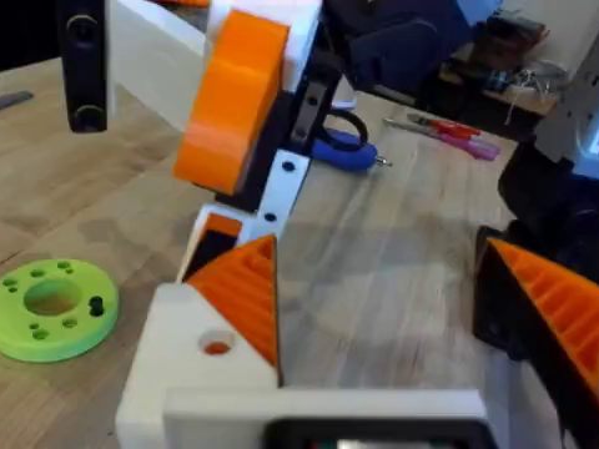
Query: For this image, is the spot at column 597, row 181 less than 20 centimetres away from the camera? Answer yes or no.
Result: No.
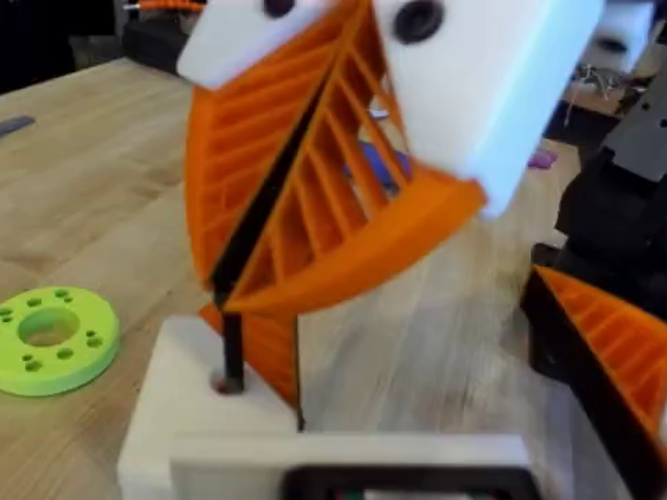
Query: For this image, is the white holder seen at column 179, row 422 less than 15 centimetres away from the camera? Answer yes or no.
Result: Yes.
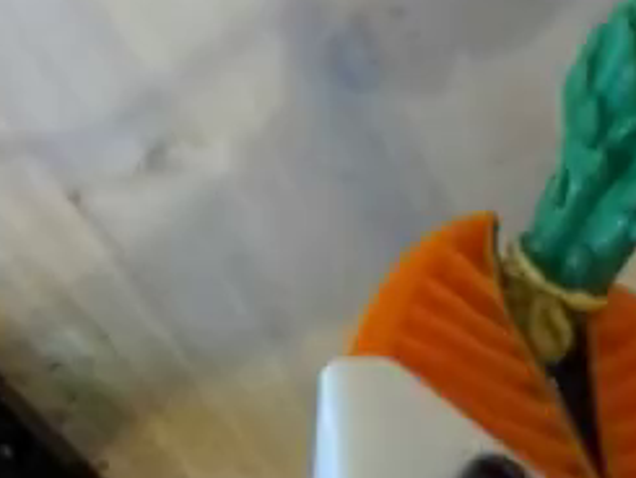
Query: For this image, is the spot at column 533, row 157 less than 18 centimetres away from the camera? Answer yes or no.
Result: No.
